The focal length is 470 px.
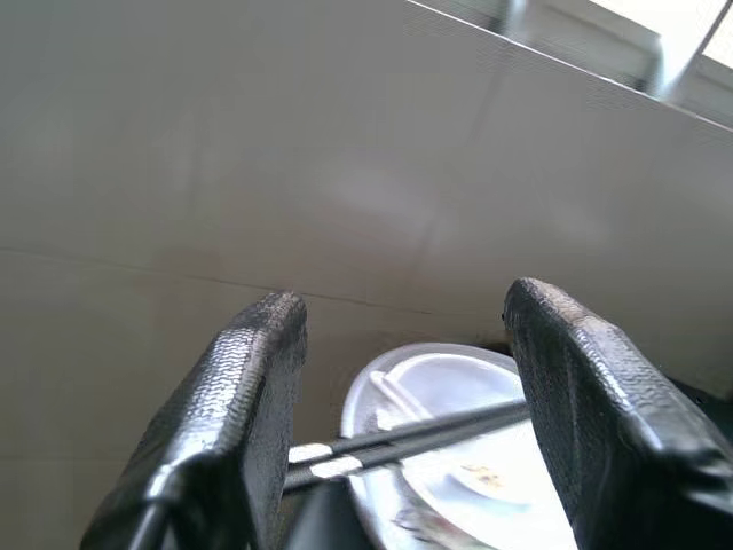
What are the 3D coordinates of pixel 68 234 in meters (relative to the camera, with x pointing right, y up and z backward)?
(-0.215, 0.024, -0.332)

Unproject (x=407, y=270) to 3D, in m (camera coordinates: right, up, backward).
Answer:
(0.035, -0.003, -0.407)

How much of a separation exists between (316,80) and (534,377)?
273mm

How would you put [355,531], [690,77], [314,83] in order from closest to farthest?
[355,531] < [314,83] < [690,77]

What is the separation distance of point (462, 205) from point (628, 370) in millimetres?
329

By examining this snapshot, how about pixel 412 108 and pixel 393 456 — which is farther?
pixel 412 108

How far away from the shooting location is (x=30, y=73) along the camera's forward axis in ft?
0.903

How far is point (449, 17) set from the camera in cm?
30.6

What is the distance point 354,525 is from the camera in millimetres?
231

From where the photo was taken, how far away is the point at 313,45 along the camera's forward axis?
29.7 cm

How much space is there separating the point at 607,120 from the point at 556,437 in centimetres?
36.4

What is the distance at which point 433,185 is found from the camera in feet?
1.206

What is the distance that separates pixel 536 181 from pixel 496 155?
47mm

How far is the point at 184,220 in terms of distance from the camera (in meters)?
0.342

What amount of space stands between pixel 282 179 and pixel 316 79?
0.242 feet

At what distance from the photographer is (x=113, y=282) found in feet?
1.177

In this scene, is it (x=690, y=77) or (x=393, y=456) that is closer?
(x=393, y=456)

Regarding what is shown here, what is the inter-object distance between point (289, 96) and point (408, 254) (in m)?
0.162

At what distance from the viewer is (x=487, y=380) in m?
0.327

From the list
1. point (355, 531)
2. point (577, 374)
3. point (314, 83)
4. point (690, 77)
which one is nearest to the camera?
point (577, 374)

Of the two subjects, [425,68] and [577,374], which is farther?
[425,68]

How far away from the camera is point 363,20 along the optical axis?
29.5 cm

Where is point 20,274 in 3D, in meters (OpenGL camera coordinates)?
(-0.258, -0.006, -0.343)
